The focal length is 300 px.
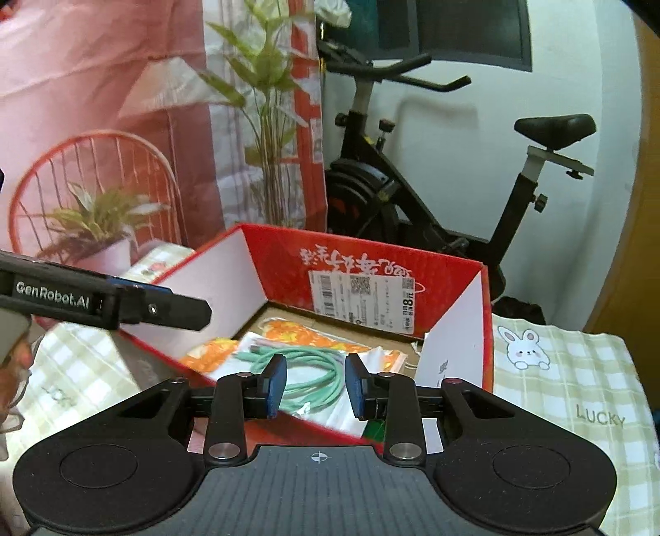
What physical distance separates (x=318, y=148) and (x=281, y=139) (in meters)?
0.16

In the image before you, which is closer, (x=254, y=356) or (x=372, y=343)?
(x=254, y=356)

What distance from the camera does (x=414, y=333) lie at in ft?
1.17

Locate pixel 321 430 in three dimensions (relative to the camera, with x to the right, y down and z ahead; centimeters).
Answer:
(0.3, 7.2, 14.6)

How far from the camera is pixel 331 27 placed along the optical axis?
41.40 inches

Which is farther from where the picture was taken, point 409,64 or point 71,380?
point 409,64

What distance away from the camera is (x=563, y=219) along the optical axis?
0.81m

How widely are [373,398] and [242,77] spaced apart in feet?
2.67

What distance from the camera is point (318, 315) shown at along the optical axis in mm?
419

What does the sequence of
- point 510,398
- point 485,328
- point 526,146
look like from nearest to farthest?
point 485,328, point 510,398, point 526,146

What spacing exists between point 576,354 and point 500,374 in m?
0.16

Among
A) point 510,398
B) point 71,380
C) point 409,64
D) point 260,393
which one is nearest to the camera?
point 260,393

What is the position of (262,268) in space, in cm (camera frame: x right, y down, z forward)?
(-7.3, -2.8, 41.4)

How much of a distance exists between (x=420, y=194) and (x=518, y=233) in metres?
0.43

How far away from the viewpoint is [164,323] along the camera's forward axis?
0.491 ft

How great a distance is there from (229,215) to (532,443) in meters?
0.82

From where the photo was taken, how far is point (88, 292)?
9.7 cm

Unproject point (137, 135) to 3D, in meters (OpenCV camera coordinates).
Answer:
(-0.376, -0.322, 0.510)

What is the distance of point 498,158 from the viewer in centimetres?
89.6

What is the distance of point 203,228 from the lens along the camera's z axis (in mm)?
739

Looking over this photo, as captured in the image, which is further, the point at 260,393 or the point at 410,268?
the point at 410,268

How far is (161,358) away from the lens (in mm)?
192

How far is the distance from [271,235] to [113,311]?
28.4 cm
